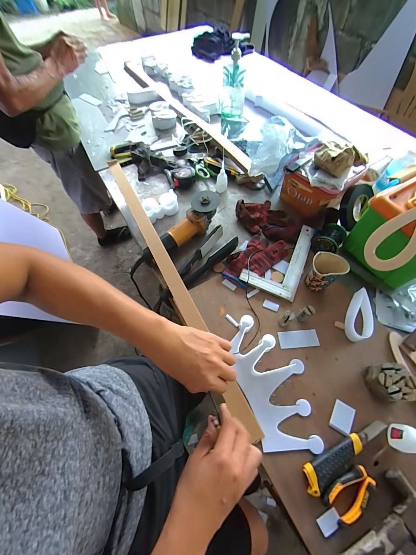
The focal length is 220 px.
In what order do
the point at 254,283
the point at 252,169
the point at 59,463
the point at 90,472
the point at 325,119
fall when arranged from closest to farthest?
the point at 59,463, the point at 90,472, the point at 254,283, the point at 252,169, the point at 325,119

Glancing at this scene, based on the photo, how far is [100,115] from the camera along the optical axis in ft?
3.374

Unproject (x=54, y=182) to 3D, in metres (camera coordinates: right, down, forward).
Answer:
(-1.202, -0.743, 1.764)

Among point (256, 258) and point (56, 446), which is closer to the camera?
point (56, 446)

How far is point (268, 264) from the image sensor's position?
634mm

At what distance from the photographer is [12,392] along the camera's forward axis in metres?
0.242

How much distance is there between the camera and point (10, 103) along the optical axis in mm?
671

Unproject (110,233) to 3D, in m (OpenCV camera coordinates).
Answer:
(-0.679, -0.306, 1.572)

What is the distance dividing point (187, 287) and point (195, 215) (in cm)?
21.7

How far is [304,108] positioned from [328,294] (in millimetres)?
1250

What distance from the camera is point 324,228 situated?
643 mm

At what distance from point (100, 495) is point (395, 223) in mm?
701

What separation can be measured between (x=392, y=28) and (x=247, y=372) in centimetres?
215.6

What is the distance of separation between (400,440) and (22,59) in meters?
1.398

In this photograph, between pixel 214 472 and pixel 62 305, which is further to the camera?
pixel 62 305

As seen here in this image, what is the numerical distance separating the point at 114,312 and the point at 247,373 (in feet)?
1.075

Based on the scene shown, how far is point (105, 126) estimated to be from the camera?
1.005 meters

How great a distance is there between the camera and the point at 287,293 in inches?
23.12

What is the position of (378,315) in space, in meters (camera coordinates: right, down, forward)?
(0.441, 0.098, 0.581)

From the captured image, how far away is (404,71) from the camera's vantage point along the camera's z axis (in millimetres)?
1382

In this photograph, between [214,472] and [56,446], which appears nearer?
[56,446]

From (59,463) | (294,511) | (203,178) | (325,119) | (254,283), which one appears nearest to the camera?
(59,463)

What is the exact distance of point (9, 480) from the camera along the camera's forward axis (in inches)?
8.31
